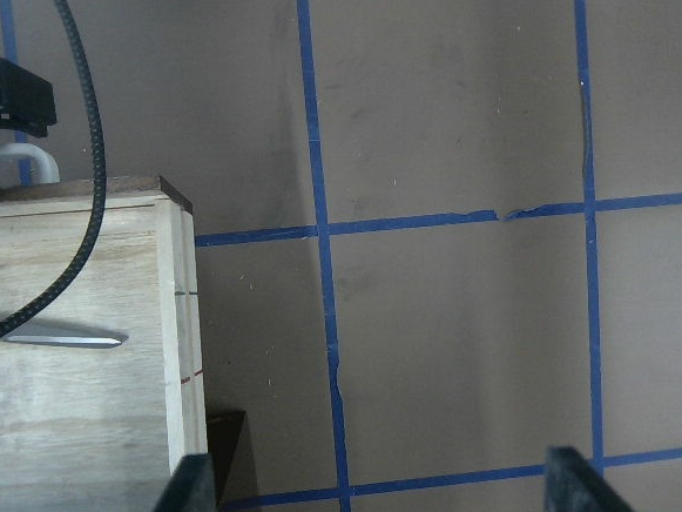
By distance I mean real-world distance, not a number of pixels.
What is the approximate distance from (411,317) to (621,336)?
19.4 cm

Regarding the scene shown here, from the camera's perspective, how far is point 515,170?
47.9 cm

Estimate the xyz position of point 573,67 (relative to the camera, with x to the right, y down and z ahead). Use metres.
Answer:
(0.201, -0.163, 0.475)

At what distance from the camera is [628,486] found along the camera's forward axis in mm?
509

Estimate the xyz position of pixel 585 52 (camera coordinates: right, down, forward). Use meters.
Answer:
(0.211, -0.176, 0.475)

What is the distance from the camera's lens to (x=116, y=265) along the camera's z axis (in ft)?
1.19

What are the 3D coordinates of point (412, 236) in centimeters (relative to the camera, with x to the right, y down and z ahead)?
(6.2, -1.7, 47.8)

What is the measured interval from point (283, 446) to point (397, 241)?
0.21 metres

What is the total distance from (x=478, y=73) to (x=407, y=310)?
213 millimetres

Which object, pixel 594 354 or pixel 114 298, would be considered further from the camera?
pixel 594 354

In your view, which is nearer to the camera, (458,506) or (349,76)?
(349,76)

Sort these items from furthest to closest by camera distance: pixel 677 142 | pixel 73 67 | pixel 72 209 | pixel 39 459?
pixel 677 142, pixel 73 67, pixel 39 459, pixel 72 209

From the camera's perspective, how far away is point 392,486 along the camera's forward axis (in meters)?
0.49

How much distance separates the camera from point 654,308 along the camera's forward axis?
19.58 inches

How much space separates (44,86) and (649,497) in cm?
60.4

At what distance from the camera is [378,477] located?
0.49 meters

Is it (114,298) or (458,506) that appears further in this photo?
(458,506)

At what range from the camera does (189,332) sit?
0.34 m

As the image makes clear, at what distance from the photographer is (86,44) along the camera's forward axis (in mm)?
447

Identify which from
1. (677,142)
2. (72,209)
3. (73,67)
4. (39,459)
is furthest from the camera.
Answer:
(677,142)

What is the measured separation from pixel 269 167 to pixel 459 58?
7.36 inches

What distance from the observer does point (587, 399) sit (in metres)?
0.50

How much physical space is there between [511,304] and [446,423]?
4.80 inches
